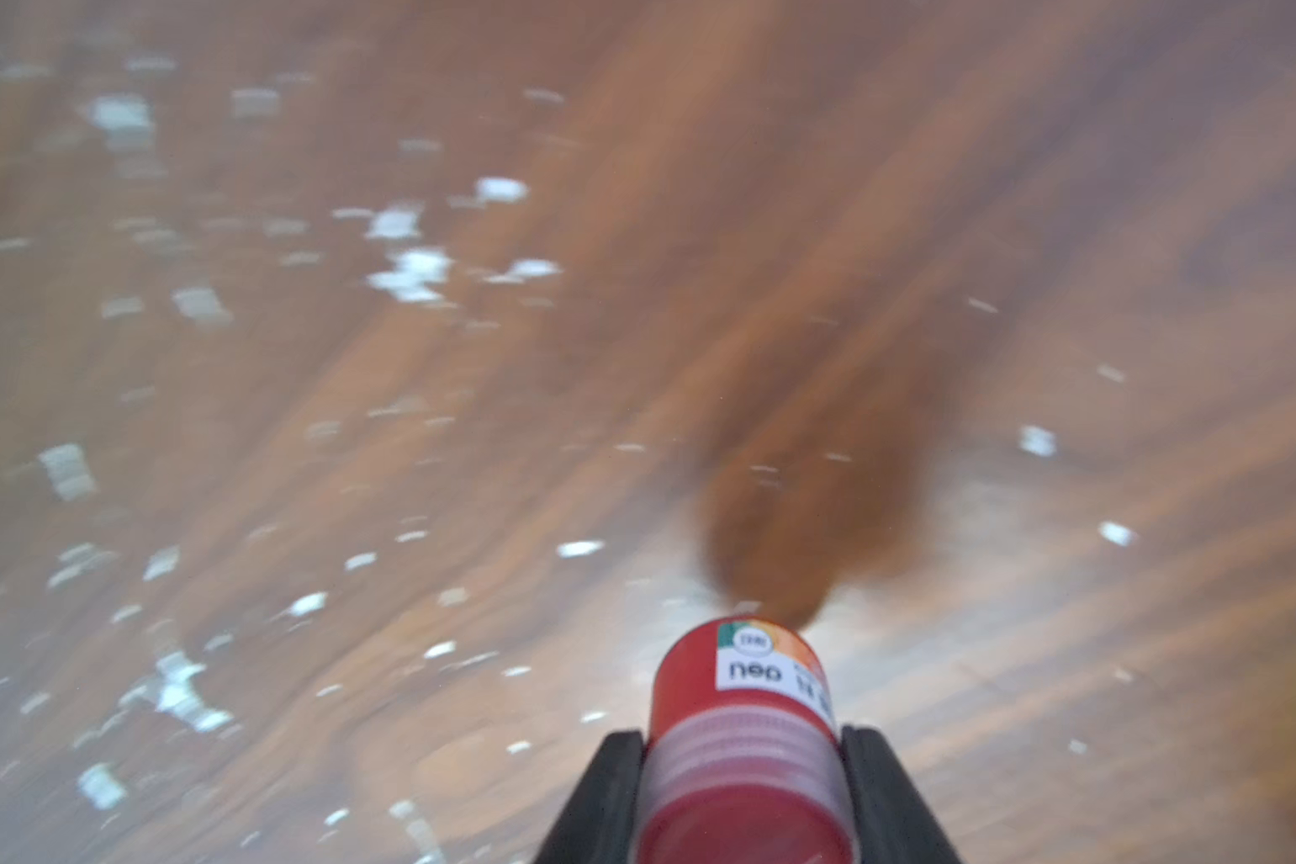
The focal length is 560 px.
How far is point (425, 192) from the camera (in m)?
0.119
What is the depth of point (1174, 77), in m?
0.094
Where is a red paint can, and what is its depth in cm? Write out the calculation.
Position in the image: (746, 856)
Edge pixels: (641, 781), (845, 781)
Size in pixels = 845 - 641 = 204 px
Real size ≈ 2.9 cm
Distance = focal length · real size / size in pixels = 560 · 2.9 / 204 = 8.0 cm
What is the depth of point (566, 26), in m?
0.107
